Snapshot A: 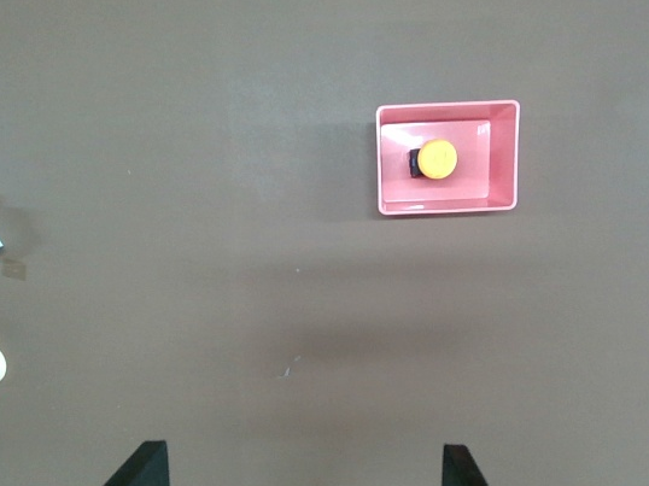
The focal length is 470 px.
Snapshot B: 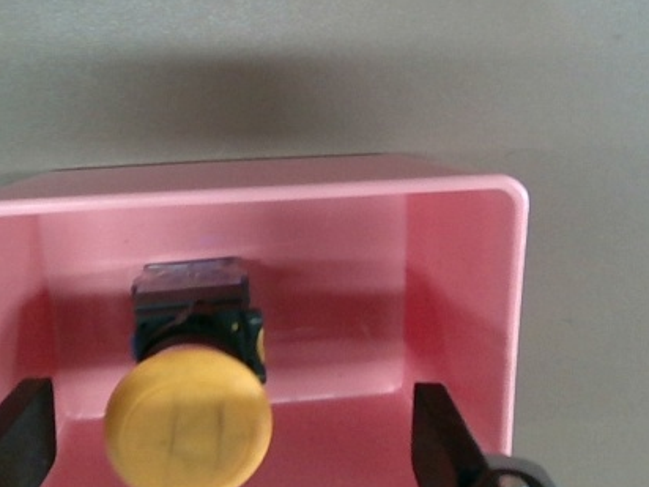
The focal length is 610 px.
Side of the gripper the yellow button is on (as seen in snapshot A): right
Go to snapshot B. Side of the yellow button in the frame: left.
